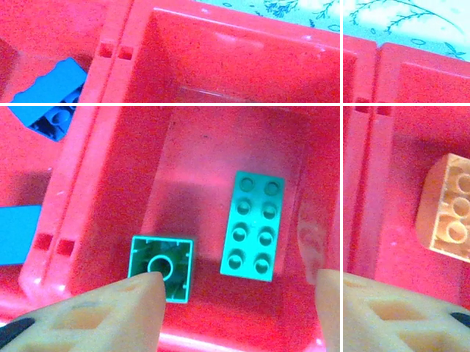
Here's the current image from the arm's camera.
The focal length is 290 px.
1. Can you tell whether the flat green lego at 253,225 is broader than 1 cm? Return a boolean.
True
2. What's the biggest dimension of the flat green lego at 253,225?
About 6.4 cm.
